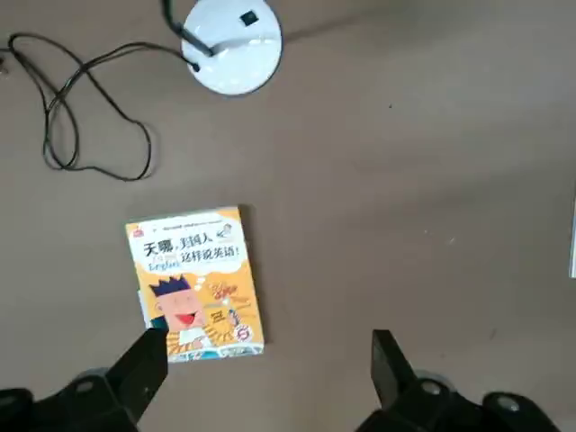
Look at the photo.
What's the range from the camera to pixel (283, 298)?
(1) 195 centimeters
(2) 105 centimeters
(3) 56 centimeters
-> 3
Tell me the distance from the viewpoint to pixel (190, 355).
(1) 104 centimeters
(2) 56 centimeters
(3) 30 centimeters
-> 2
i need the depth for pixel (24, 84)
(1) 52 centimeters
(2) 128 centimeters
(3) 81 centimeters
(4) 33 centimeters
-> 1
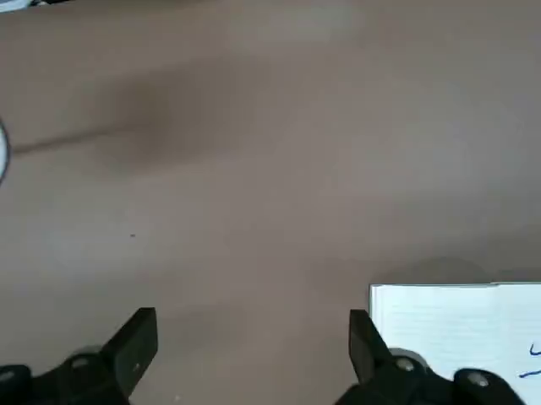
What's the range from the camera to pixel (403, 318)?
(1) 26 centimeters
(2) 73 centimeters
(3) 52 centimeters
(4) 37 centimeters
-> 4
Tell me the distance from the viewpoint to pixel (519, 184).
(1) 38 centimeters
(2) 20 centimeters
-> 1
i need the depth for pixel (255, 137)
(1) 26 centimeters
(2) 39 centimeters
(3) 18 centimeters
-> 2
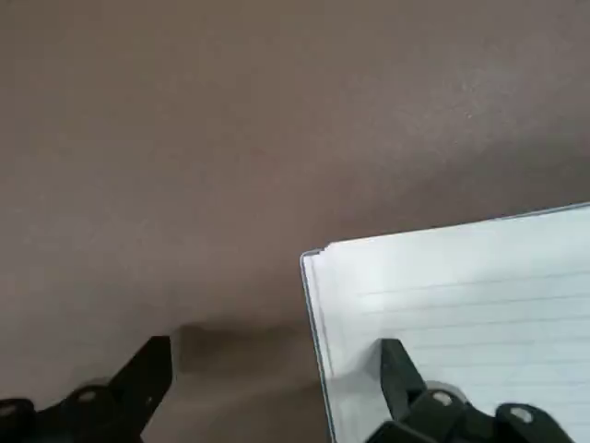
What's the range from the camera to pixel (548, 381)?
(1) 14 centimeters
(2) 21 centimeters
-> 1
Tell me the distance from the viewpoint to pixel (223, 207).
(1) 10 centimeters
(2) 15 centimeters
-> 2
i need the depth for pixel (478, 116)
(1) 10 centimeters
(2) 7 centimeters
(3) 15 centimeters
(4) 4 centimeters
-> 3
